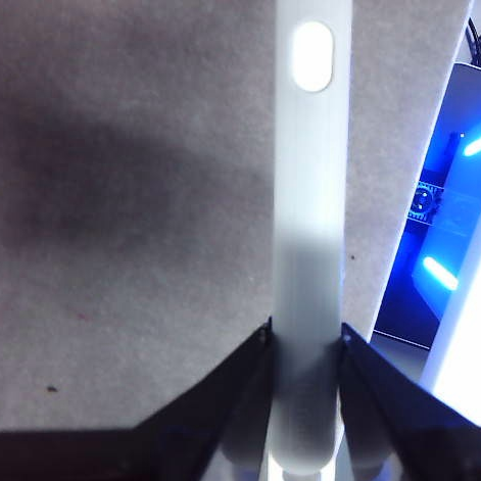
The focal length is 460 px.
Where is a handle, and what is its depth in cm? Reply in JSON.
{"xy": [307, 204], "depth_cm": 10.8}
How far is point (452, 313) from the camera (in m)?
0.257
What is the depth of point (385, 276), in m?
0.242
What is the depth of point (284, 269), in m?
0.112
